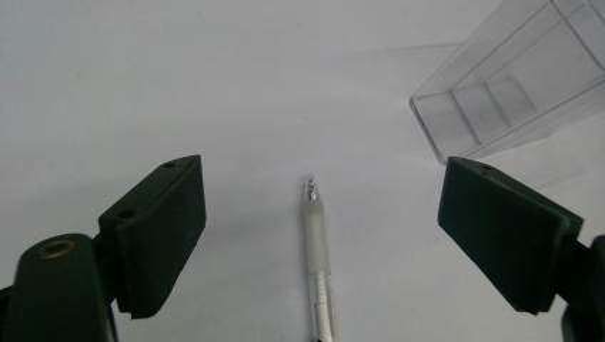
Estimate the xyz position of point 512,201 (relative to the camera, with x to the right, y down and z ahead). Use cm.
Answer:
(5.3, 0.8, 7.7)

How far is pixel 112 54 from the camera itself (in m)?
0.183

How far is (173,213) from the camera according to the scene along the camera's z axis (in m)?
0.079

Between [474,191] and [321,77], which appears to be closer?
[474,191]

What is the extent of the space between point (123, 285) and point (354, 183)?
0.148m

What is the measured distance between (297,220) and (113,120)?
0.115 meters

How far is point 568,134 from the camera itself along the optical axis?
0.272 meters

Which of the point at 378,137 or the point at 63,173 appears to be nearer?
the point at 63,173

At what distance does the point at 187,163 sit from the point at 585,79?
17.6 centimetres

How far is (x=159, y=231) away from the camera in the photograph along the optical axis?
0.238 feet

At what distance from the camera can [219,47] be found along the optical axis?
0.674 ft

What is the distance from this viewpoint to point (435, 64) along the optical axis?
25.6 cm

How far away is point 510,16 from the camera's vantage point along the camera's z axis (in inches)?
6.15

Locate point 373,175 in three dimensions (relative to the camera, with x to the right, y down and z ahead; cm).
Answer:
(4.6, 0.3, 20.1)

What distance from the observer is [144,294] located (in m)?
0.068

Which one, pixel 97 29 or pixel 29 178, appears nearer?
pixel 29 178

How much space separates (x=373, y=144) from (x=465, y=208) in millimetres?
121

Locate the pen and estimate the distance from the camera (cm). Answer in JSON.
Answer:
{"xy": [318, 262], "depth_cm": 16.6}
